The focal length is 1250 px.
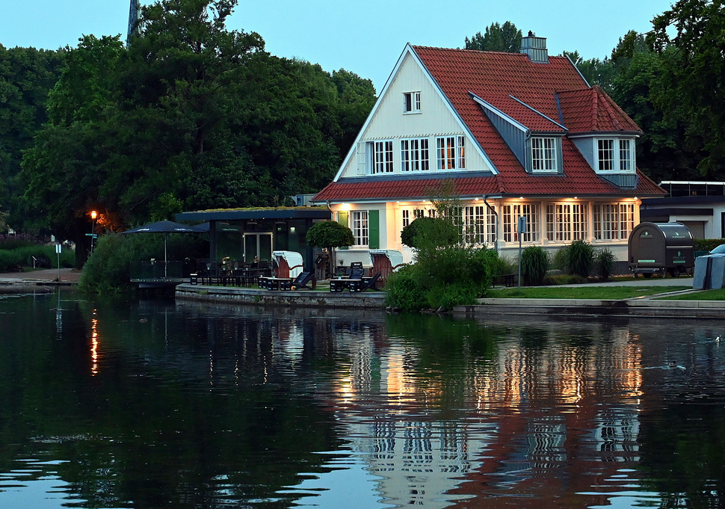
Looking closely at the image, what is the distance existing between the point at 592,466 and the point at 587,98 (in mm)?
40531

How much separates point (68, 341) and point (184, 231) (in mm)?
25510

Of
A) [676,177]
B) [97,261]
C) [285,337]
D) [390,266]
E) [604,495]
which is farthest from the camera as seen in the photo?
[676,177]

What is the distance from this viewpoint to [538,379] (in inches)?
843

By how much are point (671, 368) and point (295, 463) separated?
406 inches

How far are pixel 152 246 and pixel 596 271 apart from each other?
22.5m

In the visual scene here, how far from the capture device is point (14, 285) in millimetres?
65357

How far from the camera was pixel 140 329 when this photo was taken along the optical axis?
117 feet

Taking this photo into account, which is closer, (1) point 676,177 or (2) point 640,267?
(2) point 640,267

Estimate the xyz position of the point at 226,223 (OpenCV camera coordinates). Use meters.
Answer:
(-6.24, -1.45, 57.49)

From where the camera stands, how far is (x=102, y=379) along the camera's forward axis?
2300 cm

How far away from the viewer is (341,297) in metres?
43.0

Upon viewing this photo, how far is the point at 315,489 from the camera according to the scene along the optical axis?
42.3 ft

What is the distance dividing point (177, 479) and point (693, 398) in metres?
8.70

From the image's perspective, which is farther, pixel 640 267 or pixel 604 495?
pixel 640 267

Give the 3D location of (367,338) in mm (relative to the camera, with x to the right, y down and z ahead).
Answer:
(120, 2068, 31065)

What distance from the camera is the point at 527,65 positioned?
5564cm

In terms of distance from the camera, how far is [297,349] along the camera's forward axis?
93.9ft

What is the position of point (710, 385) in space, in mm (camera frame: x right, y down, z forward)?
(5546, 2082, 20063)

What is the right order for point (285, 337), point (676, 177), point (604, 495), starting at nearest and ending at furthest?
1. point (604, 495)
2. point (285, 337)
3. point (676, 177)

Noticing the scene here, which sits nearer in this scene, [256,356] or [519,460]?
[519,460]

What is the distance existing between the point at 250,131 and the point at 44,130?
17455 millimetres

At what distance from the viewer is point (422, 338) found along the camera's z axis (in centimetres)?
3016
